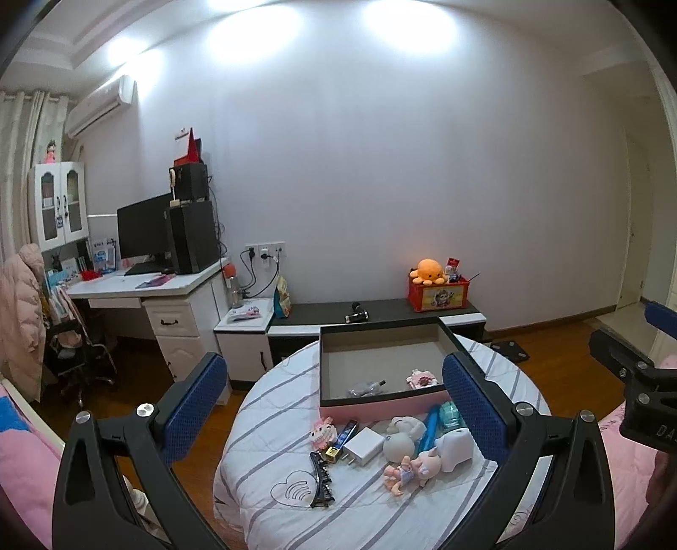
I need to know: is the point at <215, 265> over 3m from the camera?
no

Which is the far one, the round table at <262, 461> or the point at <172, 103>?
the point at <172, 103>

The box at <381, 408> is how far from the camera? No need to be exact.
0.4m

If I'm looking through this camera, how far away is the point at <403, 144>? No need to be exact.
1.3m

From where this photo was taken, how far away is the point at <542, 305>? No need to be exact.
1.6m

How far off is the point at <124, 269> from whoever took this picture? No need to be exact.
1.5m

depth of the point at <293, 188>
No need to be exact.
1.4m

